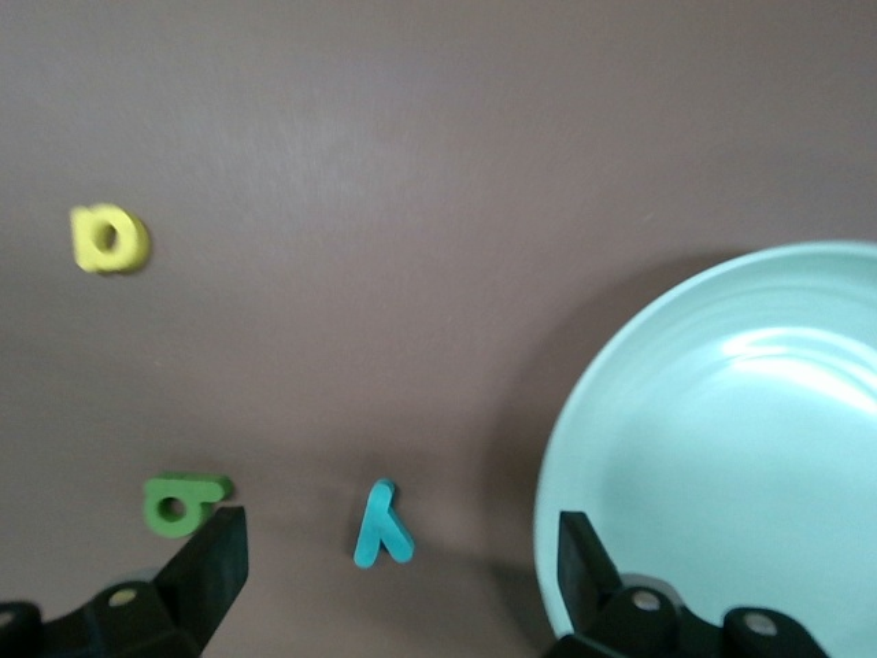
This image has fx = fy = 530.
> From where this photo was taken, how far away is the olive-green letter @ (178, 503), in cm?
21.8
> Give your best guess for how wide the yellow stemmed letter @ (106, 237) is. Give it in cm.
2.9
